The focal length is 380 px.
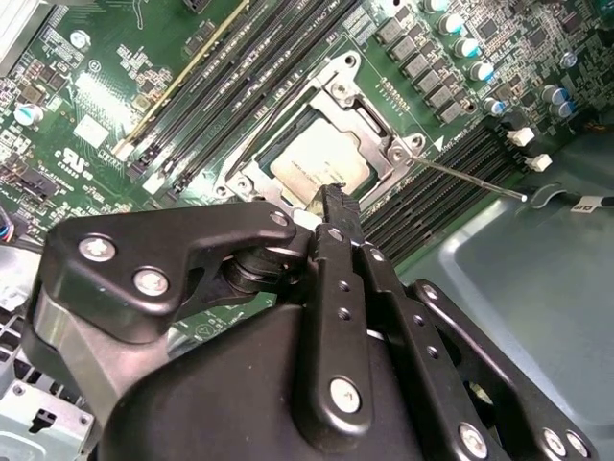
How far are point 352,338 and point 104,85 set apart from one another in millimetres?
171

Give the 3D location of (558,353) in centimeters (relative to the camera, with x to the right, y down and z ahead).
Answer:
(10.3, 5.1, 15.3)

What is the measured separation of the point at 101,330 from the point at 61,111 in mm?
158

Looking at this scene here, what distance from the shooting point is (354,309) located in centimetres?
9.2

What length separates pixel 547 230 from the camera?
19.4 cm

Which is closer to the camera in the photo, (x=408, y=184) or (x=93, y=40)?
(x=93, y=40)

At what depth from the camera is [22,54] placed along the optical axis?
0.17m

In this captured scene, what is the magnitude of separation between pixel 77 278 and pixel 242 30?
0.473 feet

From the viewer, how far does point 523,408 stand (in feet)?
0.29

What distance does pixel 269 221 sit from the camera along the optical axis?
11.6 centimetres

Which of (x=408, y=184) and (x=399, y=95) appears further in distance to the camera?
(x=408, y=184)

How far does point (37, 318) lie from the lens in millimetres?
74

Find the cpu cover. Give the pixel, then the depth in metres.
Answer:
(369, 108), 0.187 metres

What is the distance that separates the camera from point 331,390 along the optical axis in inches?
2.61

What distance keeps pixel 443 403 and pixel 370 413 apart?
0.02m

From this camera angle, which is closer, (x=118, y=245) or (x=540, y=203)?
(x=118, y=245)

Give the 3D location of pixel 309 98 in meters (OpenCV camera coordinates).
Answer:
(0.002, -0.064, 0.188)

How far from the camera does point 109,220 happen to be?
82 mm
